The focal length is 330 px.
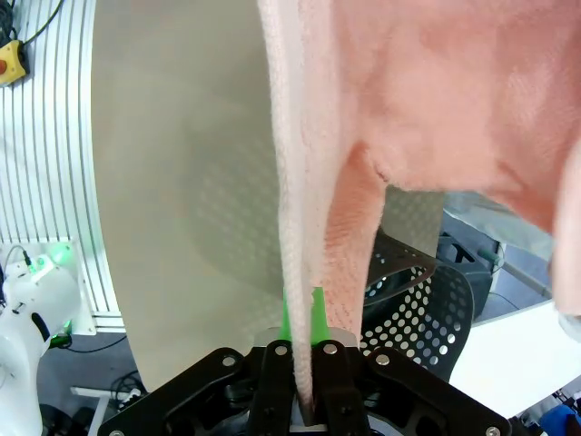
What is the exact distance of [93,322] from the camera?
652mm

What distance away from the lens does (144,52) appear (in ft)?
1.33

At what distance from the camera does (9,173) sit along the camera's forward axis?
0.53 meters

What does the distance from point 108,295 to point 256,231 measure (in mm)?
409

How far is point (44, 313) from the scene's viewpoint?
48.4 cm

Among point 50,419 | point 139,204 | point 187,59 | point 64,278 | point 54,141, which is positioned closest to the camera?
point 187,59

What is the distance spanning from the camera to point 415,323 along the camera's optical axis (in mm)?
524

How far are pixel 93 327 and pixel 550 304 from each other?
1.27 m

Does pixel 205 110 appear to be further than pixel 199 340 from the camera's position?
No

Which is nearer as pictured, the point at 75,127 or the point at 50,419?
the point at 75,127

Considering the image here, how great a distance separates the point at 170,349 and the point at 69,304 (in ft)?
0.86

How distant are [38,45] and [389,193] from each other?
768 millimetres

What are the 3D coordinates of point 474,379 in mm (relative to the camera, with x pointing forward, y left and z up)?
(780, -535, -454)

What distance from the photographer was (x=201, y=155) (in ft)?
1.54

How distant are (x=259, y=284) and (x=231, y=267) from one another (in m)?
0.06

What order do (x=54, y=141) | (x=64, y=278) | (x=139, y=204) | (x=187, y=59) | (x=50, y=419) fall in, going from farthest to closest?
(x=50, y=419) > (x=64, y=278) > (x=54, y=141) > (x=139, y=204) > (x=187, y=59)

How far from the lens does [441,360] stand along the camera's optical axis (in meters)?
0.45

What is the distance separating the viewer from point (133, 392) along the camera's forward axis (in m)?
1.60

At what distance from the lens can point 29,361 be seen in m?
0.40

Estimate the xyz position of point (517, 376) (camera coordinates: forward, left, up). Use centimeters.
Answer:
(85.1, -78.1, -52.6)

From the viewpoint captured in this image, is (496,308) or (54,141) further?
(496,308)

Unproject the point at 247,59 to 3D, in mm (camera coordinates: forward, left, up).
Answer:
(436, 64, 240)

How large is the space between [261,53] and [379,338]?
20.52 inches
